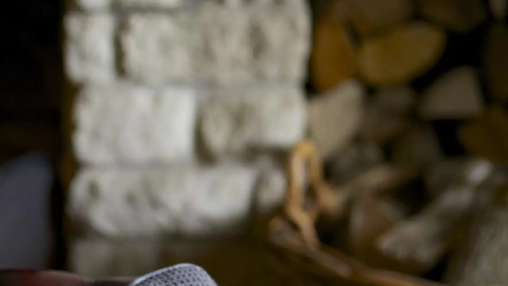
[request] So how far is the rough stone block @ (216,45) from the spot at pixel (244,213)?
[reply] approx. 1.1 ft
[request] What distance is the rough stone block @ (216,45) from the camera at?
[reply] approx. 7.0 ft
[request] The spot at pixel (232,178) and the spot at pixel (471,127): distance?
[reply] approx. 2.1 ft
[request] How far does the spot at pixel (244,213) lie from the point of view of this shot?
[reply] approx. 7.2 ft
[request] The spot at pixel (339,147) is how far from the camera?
[reply] approx. 8.2 ft
[request] Depth of the spot at pixel (232,178) from the viewer?
[reply] approx. 7.2 ft
[request] What distance is the spot at pixel (471,127) from the camera at?
[reply] approx. 8.1 ft
